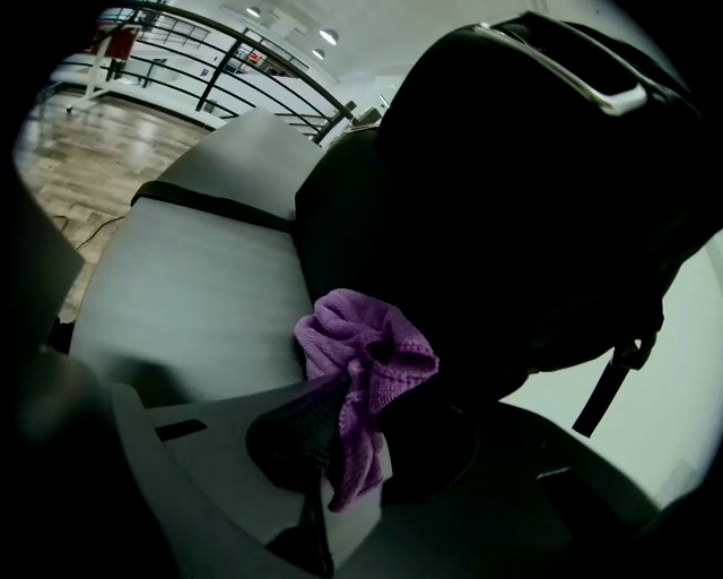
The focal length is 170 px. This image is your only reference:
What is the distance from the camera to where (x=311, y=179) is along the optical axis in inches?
7.09

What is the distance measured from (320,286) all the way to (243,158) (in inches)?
9.28

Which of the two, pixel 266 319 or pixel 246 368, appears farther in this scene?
pixel 266 319

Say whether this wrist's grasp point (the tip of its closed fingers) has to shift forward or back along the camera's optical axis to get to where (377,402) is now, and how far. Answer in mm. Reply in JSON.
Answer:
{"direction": "back", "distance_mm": 26}

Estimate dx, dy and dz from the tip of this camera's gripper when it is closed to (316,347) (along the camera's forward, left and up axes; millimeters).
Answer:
(7, 26, 13)

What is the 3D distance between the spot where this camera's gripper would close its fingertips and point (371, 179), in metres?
0.149

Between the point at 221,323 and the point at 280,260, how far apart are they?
0.302 ft

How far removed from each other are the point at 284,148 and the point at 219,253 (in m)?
0.358

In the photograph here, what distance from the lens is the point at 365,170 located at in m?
0.131

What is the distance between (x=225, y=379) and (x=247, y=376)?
0.016 metres

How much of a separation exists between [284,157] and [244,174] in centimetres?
16.6

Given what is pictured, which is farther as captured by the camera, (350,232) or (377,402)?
(350,232)

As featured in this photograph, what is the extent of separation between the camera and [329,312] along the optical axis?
11.3 cm

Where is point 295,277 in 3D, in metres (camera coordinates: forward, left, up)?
(0.175, 0.074, 0.014)

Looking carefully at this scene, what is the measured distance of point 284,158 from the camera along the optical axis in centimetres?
27.8

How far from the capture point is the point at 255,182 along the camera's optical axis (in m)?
0.182

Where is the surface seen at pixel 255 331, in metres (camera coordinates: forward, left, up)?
(0.119, 0.086, -0.033)

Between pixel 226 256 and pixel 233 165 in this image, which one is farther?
pixel 233 165

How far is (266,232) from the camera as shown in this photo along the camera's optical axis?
0.172 m

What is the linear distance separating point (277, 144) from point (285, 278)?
36.6cm

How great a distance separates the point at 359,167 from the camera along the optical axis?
135 millimetres

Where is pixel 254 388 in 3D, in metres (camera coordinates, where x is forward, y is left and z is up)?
(0.096, 0.076, -0.068)

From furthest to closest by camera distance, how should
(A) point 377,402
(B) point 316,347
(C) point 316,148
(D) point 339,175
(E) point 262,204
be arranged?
(C) point 316,148
(E) point 262,204
(D) point 339,175
(B) point 316,347
(A) point 377,402

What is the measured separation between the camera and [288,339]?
13.7 centimetres

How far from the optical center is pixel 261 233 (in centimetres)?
16.7

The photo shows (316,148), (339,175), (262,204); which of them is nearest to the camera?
(339,175)
